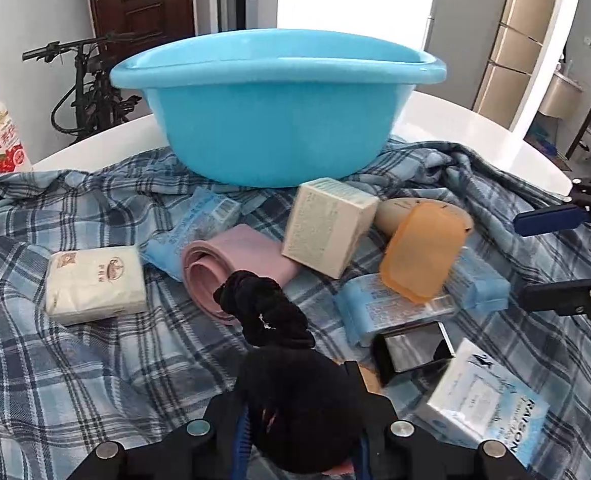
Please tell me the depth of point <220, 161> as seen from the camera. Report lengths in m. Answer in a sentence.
The camera is 0.235 metres from point <220, 161>.

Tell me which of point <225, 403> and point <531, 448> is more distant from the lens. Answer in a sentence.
Point <531, 448> is further away.

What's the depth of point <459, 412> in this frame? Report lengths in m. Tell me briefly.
0.139 metres, roughly.

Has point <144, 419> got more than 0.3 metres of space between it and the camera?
No

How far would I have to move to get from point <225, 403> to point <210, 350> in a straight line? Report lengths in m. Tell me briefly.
Estimated: 0.104 metres.

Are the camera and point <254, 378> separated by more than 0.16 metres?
No

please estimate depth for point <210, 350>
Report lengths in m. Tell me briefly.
0.181 metres from the camera.

